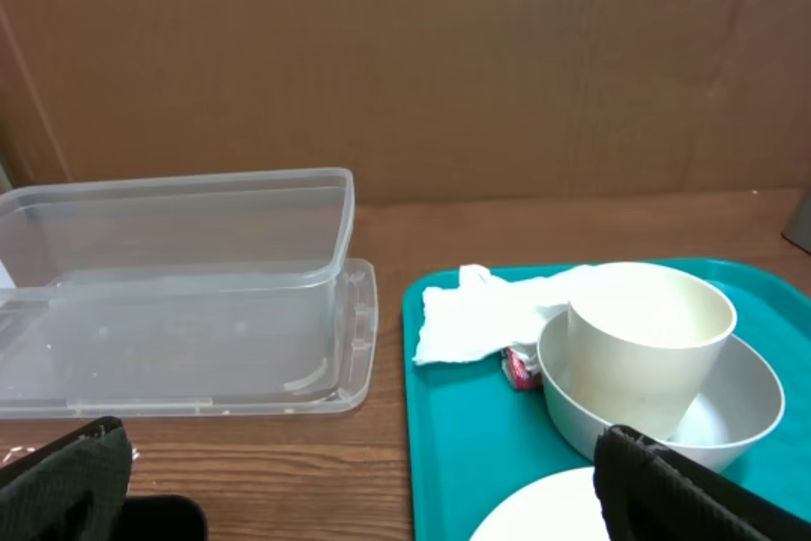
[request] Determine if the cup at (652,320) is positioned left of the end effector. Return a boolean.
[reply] False
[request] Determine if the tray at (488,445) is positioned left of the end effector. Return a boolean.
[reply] False
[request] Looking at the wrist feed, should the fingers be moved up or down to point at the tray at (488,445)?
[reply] Down.
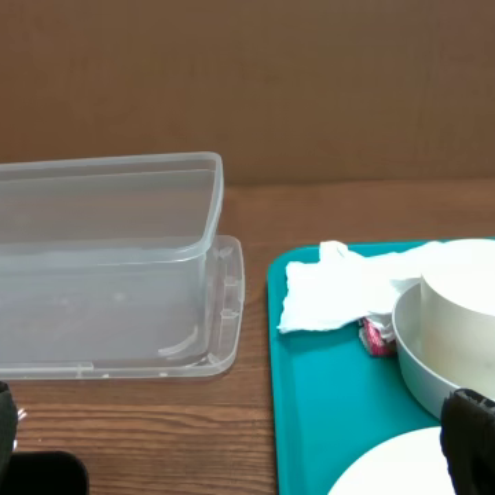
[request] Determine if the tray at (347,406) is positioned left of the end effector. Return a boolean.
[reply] False
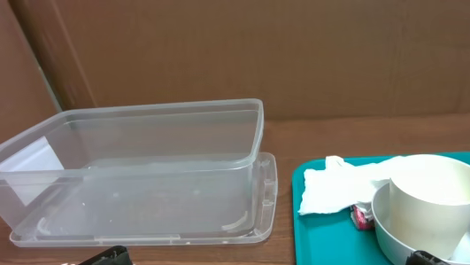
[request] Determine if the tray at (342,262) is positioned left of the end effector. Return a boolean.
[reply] False
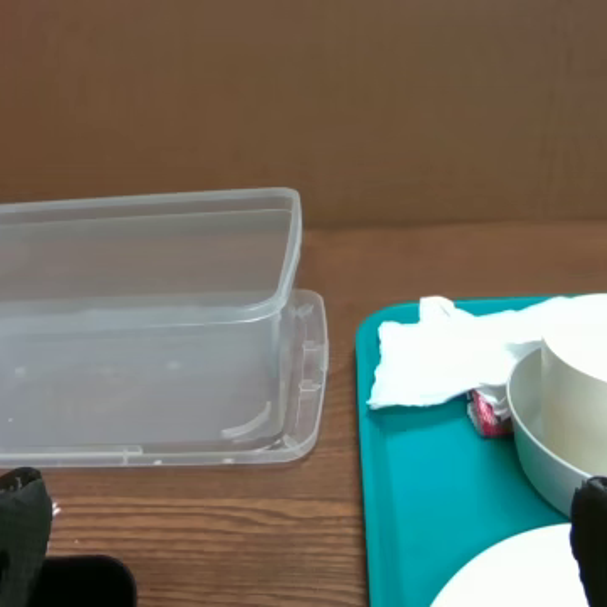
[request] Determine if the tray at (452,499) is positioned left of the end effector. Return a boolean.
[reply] False
